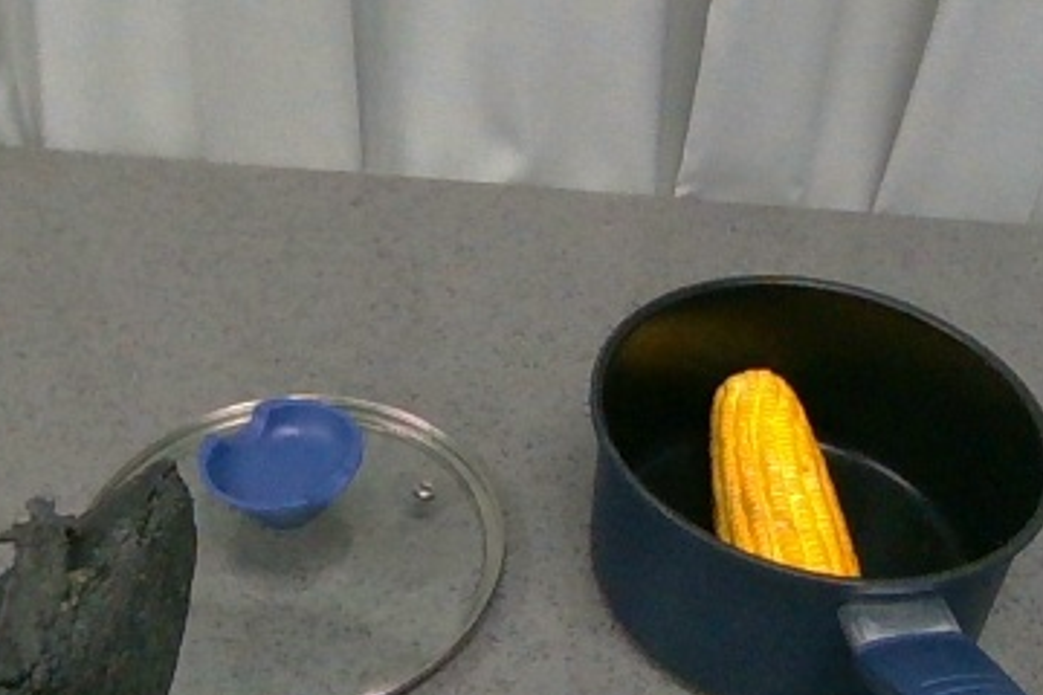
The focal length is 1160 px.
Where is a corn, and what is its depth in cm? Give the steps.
Pixel: (777, 505)
Edges: (717, 499), (824, 465)
Span in pixels = √((824 − 717)² + (499 − 465)²) = 112 px
Actual span ≈ 4.1 cm
Distance = focal length × actual span ÷ span in pixels = 1160 × 4.1 ÷ 112 = 42.5 cm
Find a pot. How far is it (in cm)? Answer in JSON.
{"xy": [940, 447], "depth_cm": 48.2}
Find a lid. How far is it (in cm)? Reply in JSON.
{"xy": [352, 534], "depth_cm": 47.2}
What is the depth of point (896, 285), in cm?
65.9
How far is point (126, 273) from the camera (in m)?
0.62
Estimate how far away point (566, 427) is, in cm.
54.0
